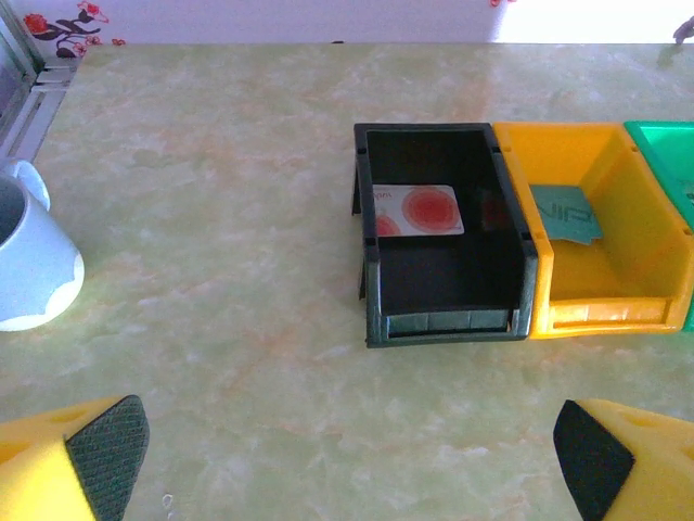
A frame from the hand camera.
The left/right gap between the gripper fingers and the black bin at column 432, row 288 measures 3 inches to the right.
Projected onto the approach axis, the distance from the fingertips to the pale blue mug at column 41, row 266 comes to 7 inches.
The gap from the gripper tips to the orange bin at column 627, row 282 is around 14 inches.
In this image, the pale blue mug at column 41, row 266 sits on the gripper's left.
Projected onto the approach axis, the distance from the fingertips to the black bin at column 432, row 288 comes to 9 inches.
